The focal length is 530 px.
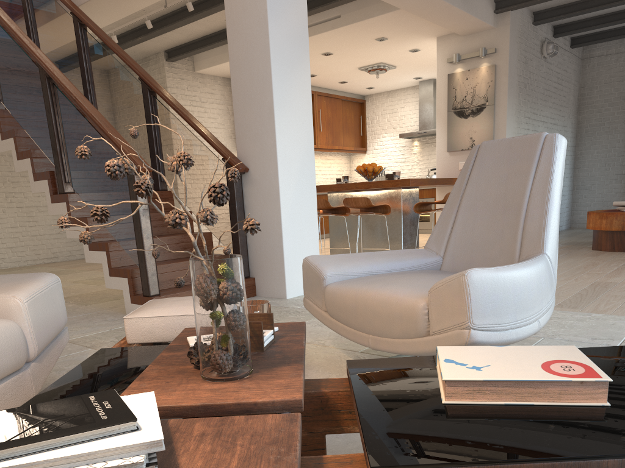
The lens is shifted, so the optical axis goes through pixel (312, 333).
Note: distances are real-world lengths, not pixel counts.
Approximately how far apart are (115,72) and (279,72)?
1975mm

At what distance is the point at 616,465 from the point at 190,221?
14.5ft

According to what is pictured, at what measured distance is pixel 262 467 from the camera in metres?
0.81

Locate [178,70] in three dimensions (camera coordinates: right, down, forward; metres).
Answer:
(-2.06, -4.04, 8.17)

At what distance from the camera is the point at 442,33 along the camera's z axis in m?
7.05

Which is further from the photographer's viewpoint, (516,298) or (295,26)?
(295,26)

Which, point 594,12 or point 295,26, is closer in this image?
point 295,26

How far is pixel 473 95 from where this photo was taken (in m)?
7.05

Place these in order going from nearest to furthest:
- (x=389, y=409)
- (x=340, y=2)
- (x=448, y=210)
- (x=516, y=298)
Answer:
(x=389, y=409) → (x=516, y=298) → (x=448, y=210) → (x=340, y=2)

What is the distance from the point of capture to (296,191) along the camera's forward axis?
424 cm

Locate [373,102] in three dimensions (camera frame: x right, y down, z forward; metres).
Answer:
(1.26, -4.79, 11.06)

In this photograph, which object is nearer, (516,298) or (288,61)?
(516,298)

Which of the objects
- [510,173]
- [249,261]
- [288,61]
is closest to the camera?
[510,173]

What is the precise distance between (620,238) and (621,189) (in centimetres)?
381

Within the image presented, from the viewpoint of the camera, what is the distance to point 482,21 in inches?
252

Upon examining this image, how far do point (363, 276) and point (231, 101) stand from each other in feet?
25.3

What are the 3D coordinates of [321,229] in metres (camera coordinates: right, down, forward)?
(0.17, -2.01, 10.30)

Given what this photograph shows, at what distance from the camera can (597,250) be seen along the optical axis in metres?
6.30

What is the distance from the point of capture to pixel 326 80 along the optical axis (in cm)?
948

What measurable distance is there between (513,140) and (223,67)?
7.03 metres

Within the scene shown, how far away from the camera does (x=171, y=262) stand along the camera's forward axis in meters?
4.21

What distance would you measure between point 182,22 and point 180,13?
118 mm

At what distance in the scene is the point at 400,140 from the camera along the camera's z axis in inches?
427
